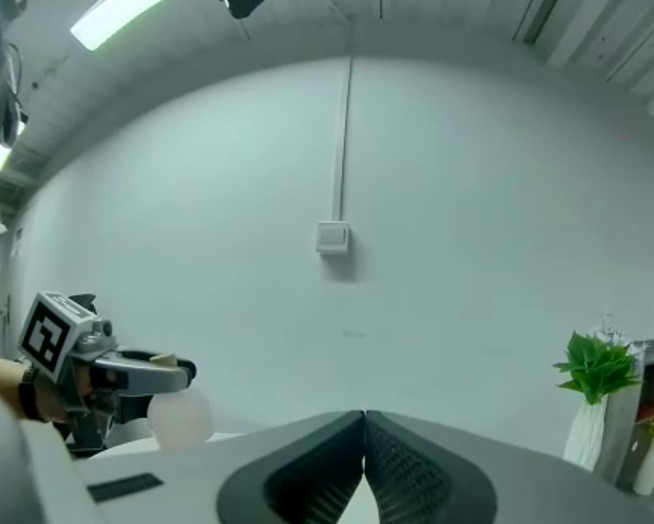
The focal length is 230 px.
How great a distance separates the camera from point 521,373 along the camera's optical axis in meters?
0.456

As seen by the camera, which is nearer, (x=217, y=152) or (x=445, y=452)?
(x=445, y=452)

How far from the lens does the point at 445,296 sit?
22.16 inches

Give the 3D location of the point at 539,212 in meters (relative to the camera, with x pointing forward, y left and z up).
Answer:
(0.545, -0.660, 0.191)

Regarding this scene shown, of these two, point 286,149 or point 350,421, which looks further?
point 286,149

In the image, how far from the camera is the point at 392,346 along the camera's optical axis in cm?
56.7

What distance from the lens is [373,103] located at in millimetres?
758

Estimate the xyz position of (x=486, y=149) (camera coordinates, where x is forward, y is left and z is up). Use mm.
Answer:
(631, -507, 403)

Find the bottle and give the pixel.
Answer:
[174,415]

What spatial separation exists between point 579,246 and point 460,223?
445mm

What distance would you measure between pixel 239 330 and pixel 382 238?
507 millimetres

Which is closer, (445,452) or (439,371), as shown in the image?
(445,452)

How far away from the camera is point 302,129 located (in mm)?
791

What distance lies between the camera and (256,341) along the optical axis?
0.659 metres

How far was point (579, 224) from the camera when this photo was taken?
1.642 ft

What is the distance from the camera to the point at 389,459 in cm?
6.7

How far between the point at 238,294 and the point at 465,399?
745mm

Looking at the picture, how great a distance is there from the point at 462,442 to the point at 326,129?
2.903 feet
